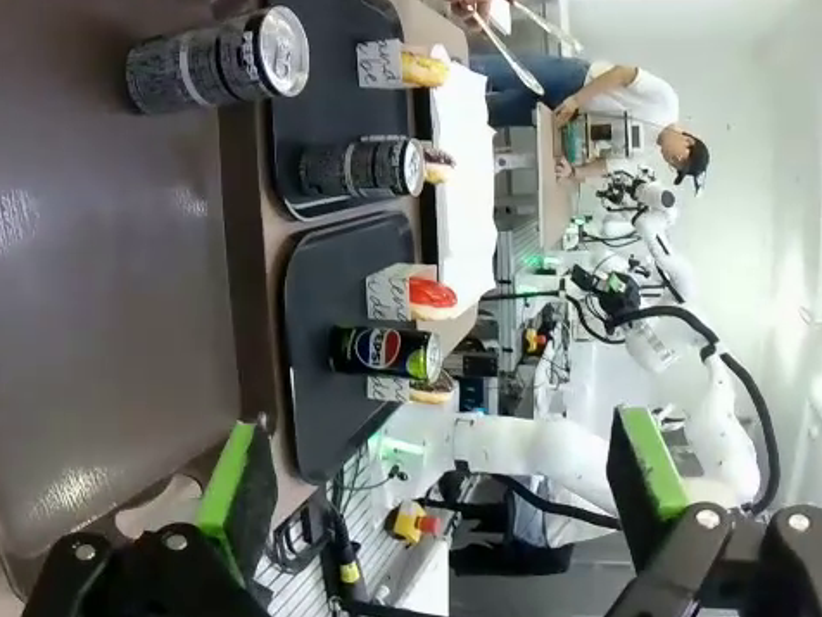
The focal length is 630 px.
Query: Please work out how wide the dark drink can @ 366,166 is.
Result: 5.2 cm
Query: The dark drink can @ 366,166, length end to end?
Result: 11.5 cm
Query: How far is the dark drink can @ 366,166 from where the picture was taken?
Result: 55.9 cm
